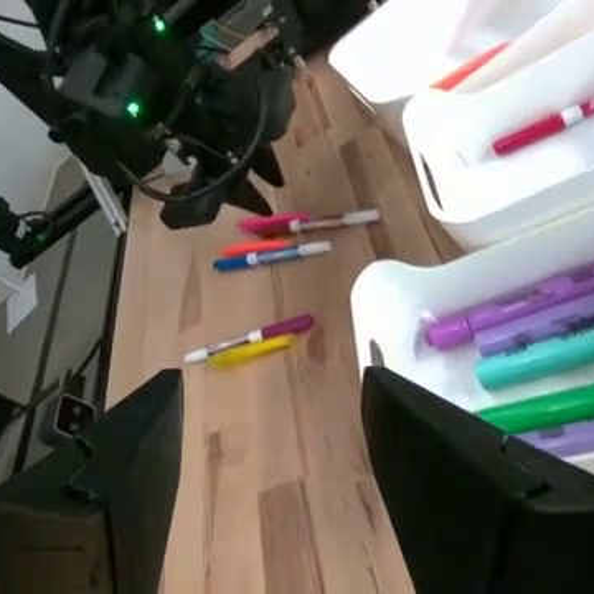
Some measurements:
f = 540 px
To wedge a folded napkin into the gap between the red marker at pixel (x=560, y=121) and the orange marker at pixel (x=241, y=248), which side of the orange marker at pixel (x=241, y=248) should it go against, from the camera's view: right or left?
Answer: right
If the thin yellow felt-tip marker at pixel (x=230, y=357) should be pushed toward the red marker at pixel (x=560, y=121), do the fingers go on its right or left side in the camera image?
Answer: left
